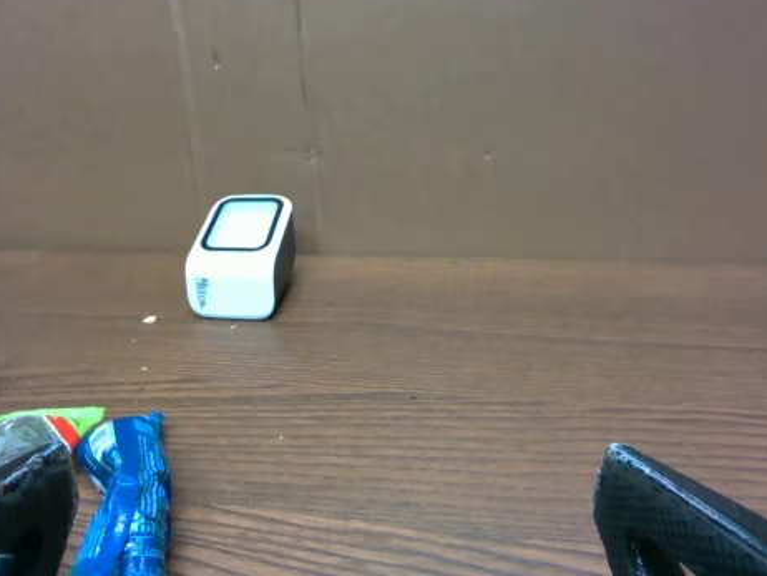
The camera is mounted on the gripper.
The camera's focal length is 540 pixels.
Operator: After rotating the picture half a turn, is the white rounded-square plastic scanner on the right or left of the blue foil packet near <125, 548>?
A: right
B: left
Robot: B
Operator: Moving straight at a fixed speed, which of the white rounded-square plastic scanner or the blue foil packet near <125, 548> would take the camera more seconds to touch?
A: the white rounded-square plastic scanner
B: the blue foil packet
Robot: A
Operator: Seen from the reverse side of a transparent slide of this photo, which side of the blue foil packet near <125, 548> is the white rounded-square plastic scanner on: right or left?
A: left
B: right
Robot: A
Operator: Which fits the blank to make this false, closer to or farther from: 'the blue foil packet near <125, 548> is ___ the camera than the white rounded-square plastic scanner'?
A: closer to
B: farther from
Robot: B
